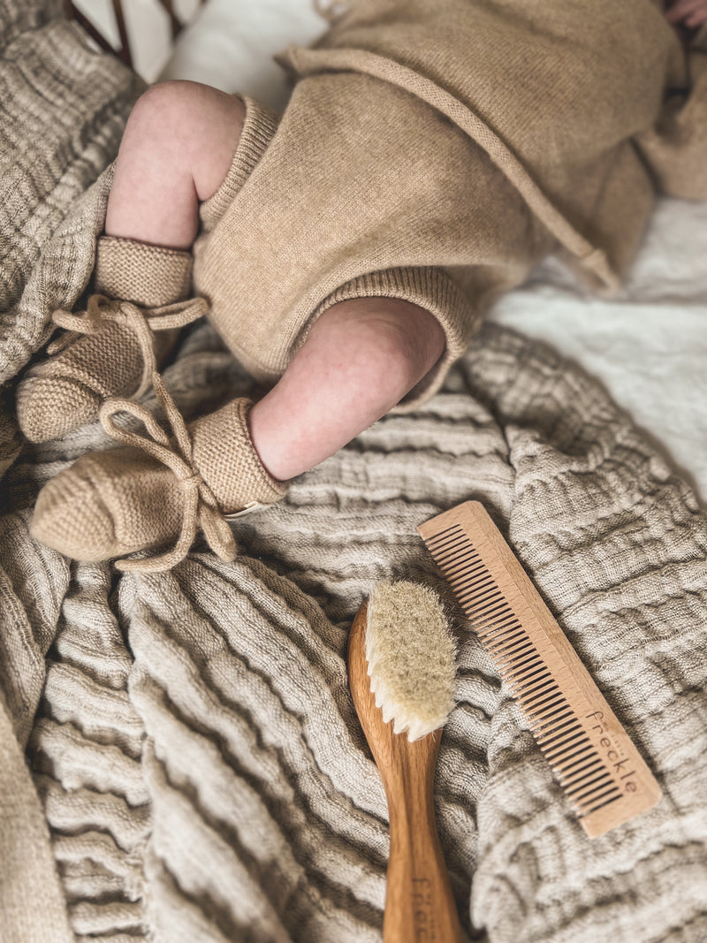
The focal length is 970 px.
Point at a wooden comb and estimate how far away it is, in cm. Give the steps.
Pixel: (542, 671)
Endpoints: (446, 512), (630, 817)
Apparent size = √((630 - 446)² + (817 - 512)²) = 356 px
Real size ≈ 11.7 cm
Distance = focal length · real size / apparent size = 970 · 11.7 / 356 = 31.9 cm
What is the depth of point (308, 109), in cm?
34.2
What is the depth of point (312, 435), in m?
0.321
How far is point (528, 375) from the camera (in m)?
0.393
